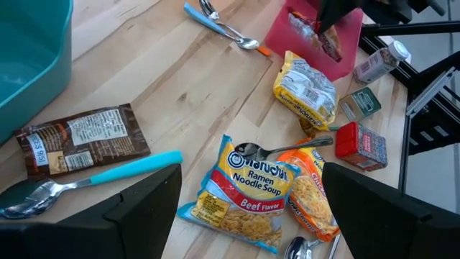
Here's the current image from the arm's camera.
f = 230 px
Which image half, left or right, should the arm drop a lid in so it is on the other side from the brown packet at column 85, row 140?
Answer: right
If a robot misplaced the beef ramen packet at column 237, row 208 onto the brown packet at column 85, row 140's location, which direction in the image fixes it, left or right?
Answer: right
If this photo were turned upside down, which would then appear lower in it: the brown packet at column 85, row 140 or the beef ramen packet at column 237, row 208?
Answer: the brown packet
